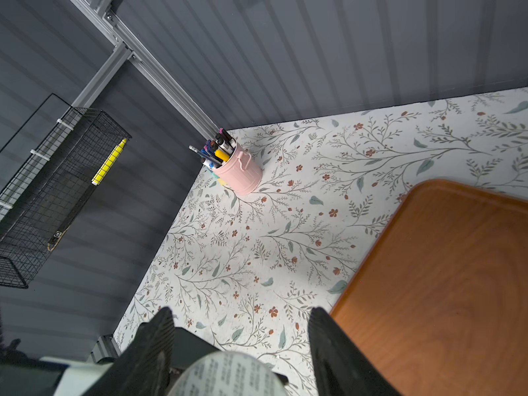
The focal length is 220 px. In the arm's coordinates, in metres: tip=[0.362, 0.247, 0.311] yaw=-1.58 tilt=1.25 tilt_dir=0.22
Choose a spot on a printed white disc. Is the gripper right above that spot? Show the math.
Printed white disc: at (228, 375)
Where the gripper would land: (378, 375)
Gap right in the image ~ -0.009 m
Gap up in the image ~ -0.017 m
Image right, in the arm's axes = (cos(yaw), sin(yaw)) = (cos(-1.58), sin(-1.58)) = (-0.009, -1.000)
Image up, in the arm's axes = (-sin(yaw), cos(yaw)) = (1.000, -0.009)
Move = gap right * image right + gap up * image up = -0.009 * (-0.009, -1.000) + (-0.017) * (1.000, -0.009) = (-0.017, 0.009) m
Goal = tip + move = (0.362, 0.247) + (-0.017, 0.009) = (0.345, 0.256) m
Distance to move = sqrt((-0.017)**2 + 0.009**2) = 0.019 m
Lined up (within 0.02 m)? 0.019 < 0.02, so yes
